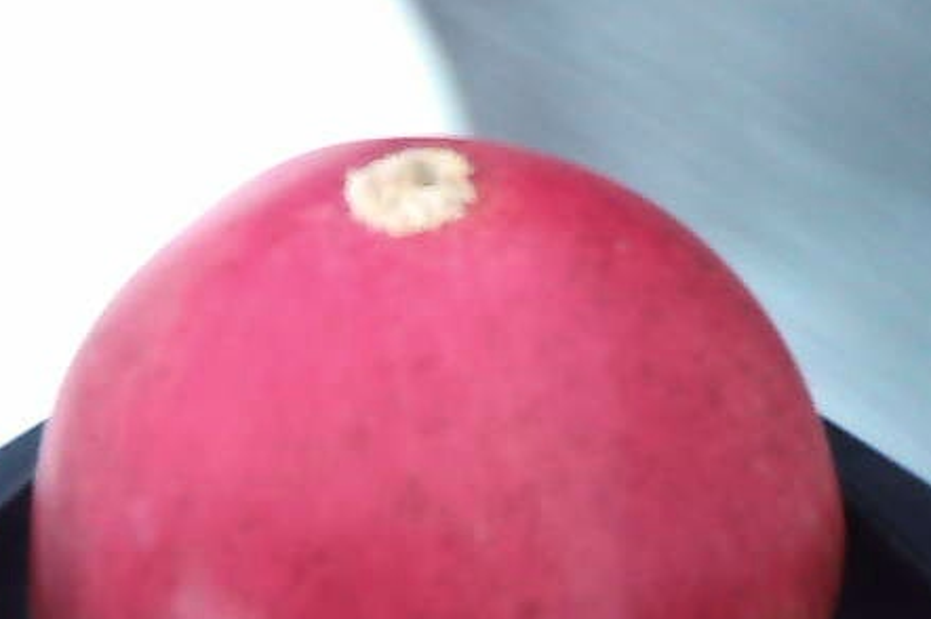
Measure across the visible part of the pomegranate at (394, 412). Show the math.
Real size ~ 6.2 cm
Endpoints: (53, 412), (816, 412)
Apparent size = 816 - 53 = 763 px
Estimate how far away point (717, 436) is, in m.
0.068
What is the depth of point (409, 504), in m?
0.062
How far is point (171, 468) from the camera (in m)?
0.067
